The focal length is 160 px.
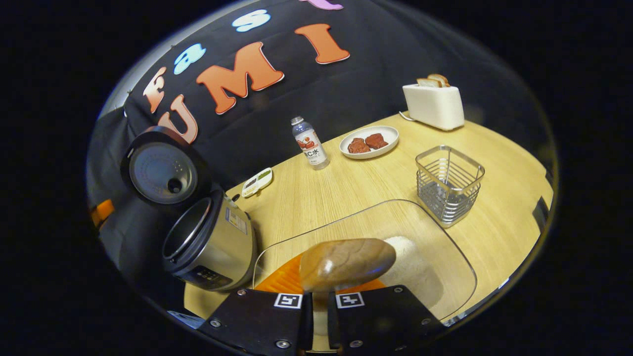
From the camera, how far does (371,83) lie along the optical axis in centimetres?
57.0

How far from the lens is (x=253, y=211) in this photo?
515mm

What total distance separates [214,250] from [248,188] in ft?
1.641

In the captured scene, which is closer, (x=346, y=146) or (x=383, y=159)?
(x=383, y=159)

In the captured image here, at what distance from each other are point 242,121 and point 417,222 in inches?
30.05

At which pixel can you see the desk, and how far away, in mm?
(346,193), 386 mm

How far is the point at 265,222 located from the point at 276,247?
0.399ft

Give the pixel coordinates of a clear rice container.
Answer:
[447,246]

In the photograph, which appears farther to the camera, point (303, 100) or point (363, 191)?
point (303, 100)

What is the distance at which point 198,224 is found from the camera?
8.07 inches

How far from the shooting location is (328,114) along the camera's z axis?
66.5 centimetres

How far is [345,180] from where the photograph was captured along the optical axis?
1.409ft

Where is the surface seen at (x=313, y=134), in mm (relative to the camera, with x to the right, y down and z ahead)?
(-14, -160, 463)

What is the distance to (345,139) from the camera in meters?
0.572

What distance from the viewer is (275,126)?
26.38 inches

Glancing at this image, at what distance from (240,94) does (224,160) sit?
39.1cm

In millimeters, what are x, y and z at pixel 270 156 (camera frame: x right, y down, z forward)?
(-233, -140, 757)

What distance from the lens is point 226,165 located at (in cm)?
74.5

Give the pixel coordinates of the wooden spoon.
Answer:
(346, 263)
